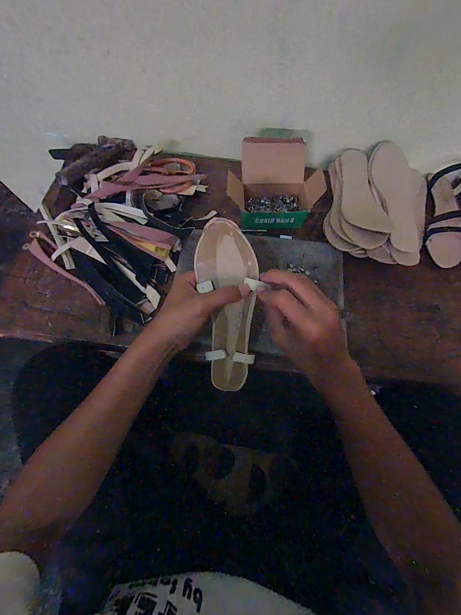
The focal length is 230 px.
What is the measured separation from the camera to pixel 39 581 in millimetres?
206

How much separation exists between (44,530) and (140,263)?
1.094 ft

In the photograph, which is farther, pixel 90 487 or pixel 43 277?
pixel 43 277

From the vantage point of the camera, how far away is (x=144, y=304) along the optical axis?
393 millimetres

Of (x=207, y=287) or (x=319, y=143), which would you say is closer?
(x=207, y=287)

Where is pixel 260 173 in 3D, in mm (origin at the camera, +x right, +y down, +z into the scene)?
(57, -257, 448)

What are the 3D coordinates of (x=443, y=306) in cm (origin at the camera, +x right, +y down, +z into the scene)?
(37.6, -0.2, 41.2)

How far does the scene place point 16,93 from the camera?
0.507m

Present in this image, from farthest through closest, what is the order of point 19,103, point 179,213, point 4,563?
1. point 19,103
2. point 179,213
3. point 4,563

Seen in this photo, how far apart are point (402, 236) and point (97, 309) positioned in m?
0.537

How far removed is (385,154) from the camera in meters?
0.451

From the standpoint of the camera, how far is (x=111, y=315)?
0.390m

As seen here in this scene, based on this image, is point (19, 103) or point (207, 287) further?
point (19, 103)

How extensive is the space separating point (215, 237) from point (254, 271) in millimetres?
63

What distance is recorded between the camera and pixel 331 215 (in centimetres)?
43.4

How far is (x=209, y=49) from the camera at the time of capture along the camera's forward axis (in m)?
0.398

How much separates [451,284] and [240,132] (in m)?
0.496

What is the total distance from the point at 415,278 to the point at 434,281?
37 millimetres

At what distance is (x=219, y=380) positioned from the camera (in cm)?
33.5

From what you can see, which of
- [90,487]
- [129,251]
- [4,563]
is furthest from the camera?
[129,251]

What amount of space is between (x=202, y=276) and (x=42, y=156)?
2.155 ft

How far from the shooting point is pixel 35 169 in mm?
619

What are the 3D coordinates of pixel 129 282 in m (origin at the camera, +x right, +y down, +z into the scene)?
(-0.172, -0.042, 0.399)
